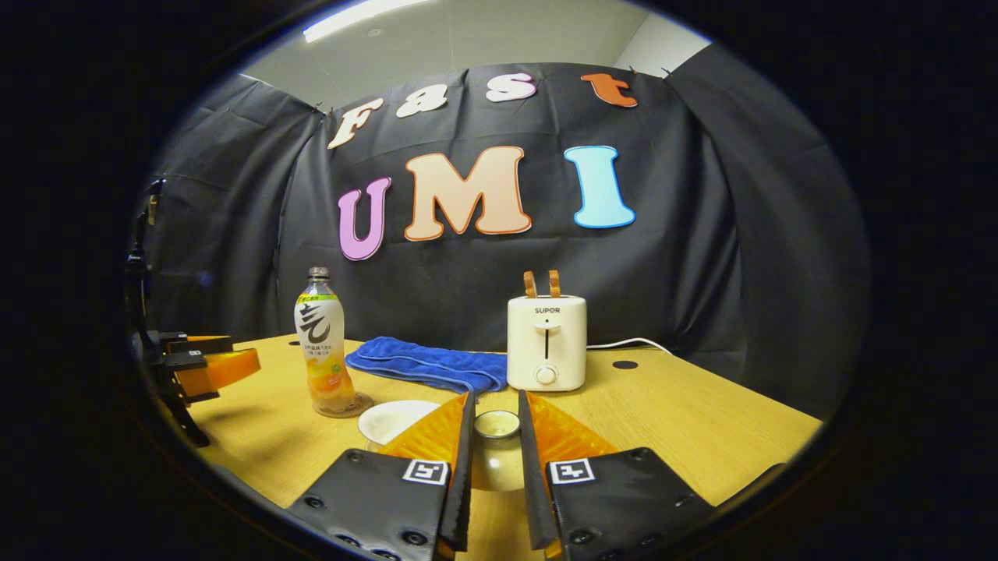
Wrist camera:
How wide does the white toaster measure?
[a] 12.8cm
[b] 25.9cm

a

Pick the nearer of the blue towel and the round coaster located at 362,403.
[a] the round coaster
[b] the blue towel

a

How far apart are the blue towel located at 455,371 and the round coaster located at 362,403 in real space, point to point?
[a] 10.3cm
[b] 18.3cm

b

